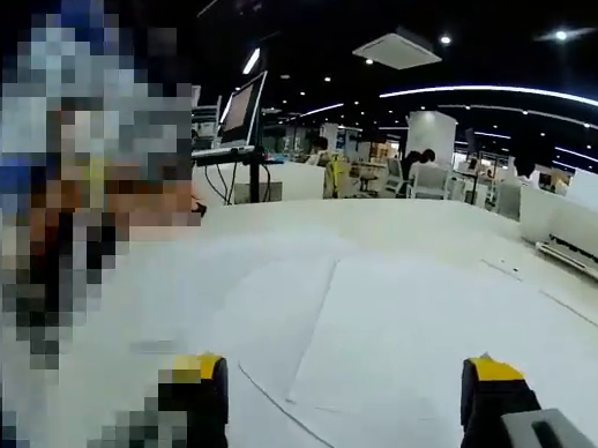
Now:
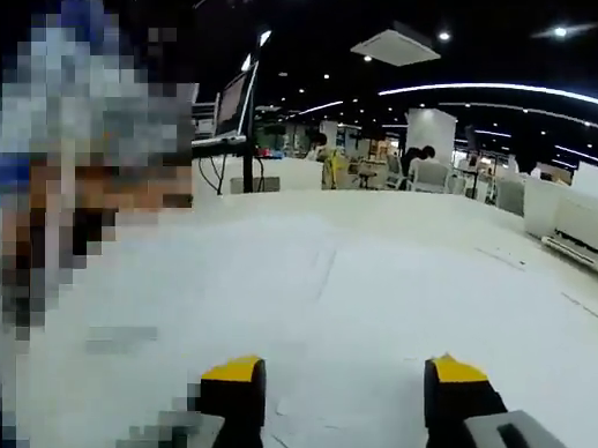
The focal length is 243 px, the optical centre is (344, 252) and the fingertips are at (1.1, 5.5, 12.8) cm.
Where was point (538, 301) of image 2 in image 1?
[527, 306]
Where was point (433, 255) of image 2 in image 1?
[435, 266]
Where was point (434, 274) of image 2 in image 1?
[437, 283]
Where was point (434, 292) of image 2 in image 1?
[437, 299]
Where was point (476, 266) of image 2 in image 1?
[473, 274]
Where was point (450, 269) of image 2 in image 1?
[451, 278]
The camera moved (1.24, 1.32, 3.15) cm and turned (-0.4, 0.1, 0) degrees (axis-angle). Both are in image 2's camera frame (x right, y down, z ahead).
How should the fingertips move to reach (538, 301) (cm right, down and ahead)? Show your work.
Same point in image 1: (527, 306)
Lens distortion: too large to triangulate
Estimated depth ~ 19.7 cm
Right of the camera ~ 21.0 cm
Down from the camera ~ 5.4 cm
From the fingertips = (right, down, depth) - fingertips = (21.0, 5.4, 19.7) - (1.1, 5.5, 12.8) = (19.9, -0.1, 6.9) cm
Between the fingers? no
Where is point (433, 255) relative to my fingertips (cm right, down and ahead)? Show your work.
Same point in image 1: (435, 266)
Lens distortion: small
Corrected for the turn = (435, 266) rotated by (0.4, -0.1, 0) degrees = (434, 264)
Shift in y = 264 - 255 = 9 px, too small to triangulate
Estimated depth ~ 28.7 cm
Right of the camera ~ 11.0 cm
Down from the camera ~ 0.4 cm
From the fingertips = (right, down, depth) - fingertips = (11.0, 0.4, 28.7) - (1.1, 5.5, 12.8) = (9.9, -5.1, 15.9) cm
Between the fingers? no
